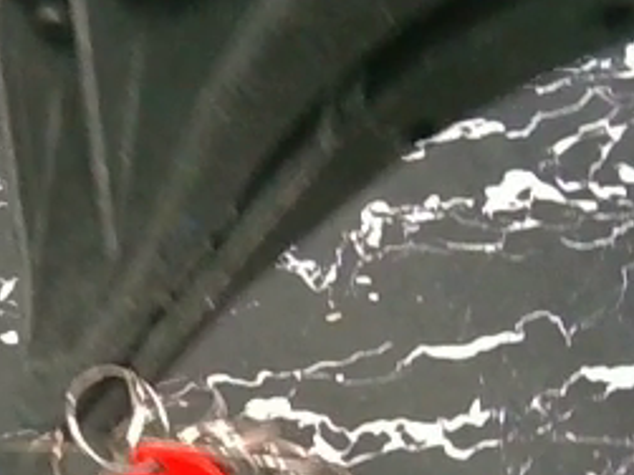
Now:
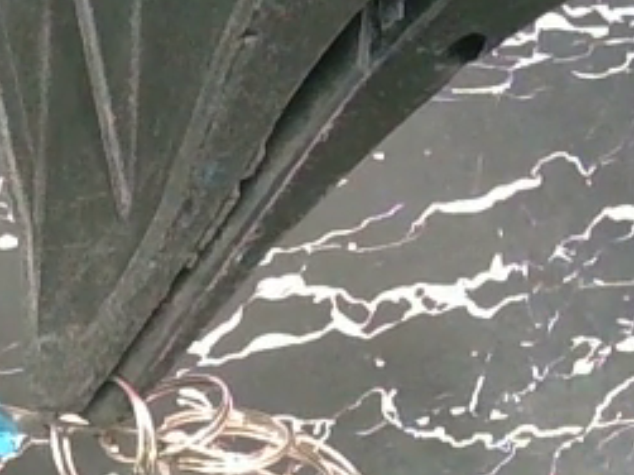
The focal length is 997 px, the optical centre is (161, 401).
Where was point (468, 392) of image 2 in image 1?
out of view
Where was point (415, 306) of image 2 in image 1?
[394, 441]
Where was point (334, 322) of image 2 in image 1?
[316, 447]
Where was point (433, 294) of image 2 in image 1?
[412, 431]
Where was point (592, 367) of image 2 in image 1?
out of view
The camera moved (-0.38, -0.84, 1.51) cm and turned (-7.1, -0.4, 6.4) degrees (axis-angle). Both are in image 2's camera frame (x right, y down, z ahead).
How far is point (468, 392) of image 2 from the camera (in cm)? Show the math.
In image 1: out of view, so can't triangulate
Depth by eye ≈ 40.8 cm
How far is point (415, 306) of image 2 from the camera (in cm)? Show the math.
In image 1: (394, 441)
Lens distortion: small
Corrected for the turn = (394, 441) rotated by (7.1, 0.4, -6.4) degrees = (398, 291)
Parallax in x = 398 - 415 = -17 px
Pixels from centre = 398 - 161 = 237 px
Depth = (focal length * move right - pixels from centre * move ahead) / parallax = (997 * (-0.38) - 237 * 1.51) / (-17) = (-378.86 - 357.87) / (-17) = -736.73 / (-17) = 43.3 cm
